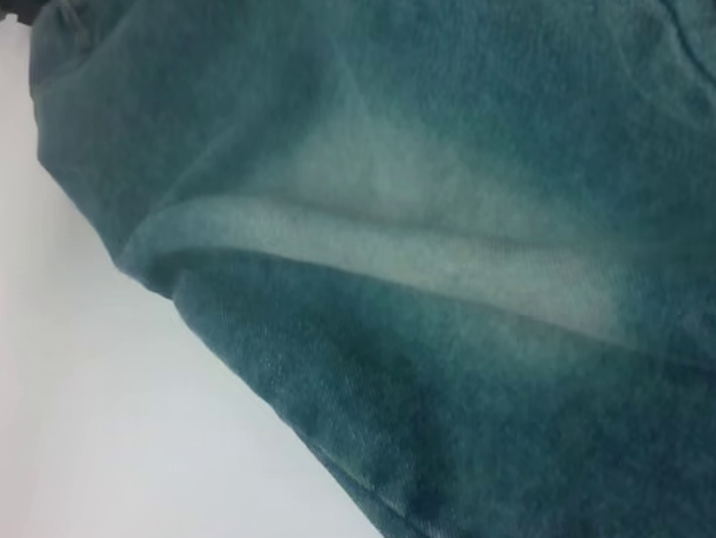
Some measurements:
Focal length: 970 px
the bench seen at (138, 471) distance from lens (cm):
33.0
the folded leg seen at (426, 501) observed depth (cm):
23.7
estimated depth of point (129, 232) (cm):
35.2
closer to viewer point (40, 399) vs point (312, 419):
point (312, 419)
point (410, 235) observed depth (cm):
24.2
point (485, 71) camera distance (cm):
26.0
